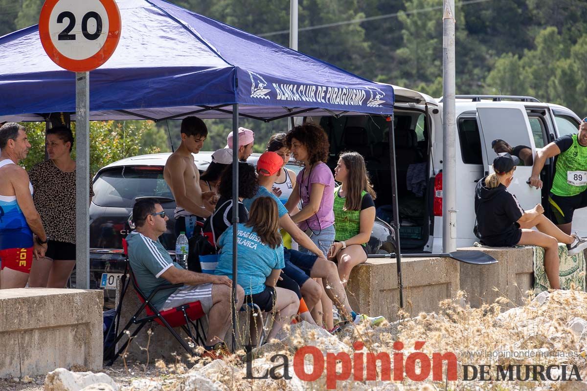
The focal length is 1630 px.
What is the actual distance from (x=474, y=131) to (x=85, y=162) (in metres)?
8.23

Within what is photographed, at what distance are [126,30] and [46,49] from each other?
2300 millimetres

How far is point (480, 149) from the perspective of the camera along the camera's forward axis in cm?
1791

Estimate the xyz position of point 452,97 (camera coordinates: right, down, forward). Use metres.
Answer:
(1.60, -0.99, 16.47)

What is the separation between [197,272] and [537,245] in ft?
22.1

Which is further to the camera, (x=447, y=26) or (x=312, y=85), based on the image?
(x=447, y=26)

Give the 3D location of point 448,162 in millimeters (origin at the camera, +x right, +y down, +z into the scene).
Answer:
(1549, -325, 16344)

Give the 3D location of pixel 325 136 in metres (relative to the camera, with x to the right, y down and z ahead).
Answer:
(0.27, -0.50, 13.87)

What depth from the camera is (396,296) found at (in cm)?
1502

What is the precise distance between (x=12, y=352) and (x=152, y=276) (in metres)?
1.85

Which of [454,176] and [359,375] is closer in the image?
[359,375]

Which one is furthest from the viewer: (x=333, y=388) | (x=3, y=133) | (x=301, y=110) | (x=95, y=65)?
(x=301, y=110)

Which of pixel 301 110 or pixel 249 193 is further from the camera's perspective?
pixel 301 110

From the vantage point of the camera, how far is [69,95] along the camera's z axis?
11039mm

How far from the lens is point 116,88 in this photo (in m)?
11.0

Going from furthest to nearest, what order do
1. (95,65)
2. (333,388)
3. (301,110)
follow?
1. (301,110)
2. (95,65)
3. (333,388)

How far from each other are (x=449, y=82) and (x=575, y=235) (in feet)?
11.4

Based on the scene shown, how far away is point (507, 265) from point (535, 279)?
1.02 meters

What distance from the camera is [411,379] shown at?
29.8ft

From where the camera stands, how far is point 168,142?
7425cm

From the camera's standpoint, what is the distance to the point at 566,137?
1839 centimetres

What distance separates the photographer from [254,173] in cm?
1191

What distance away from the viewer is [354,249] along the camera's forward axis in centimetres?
1403
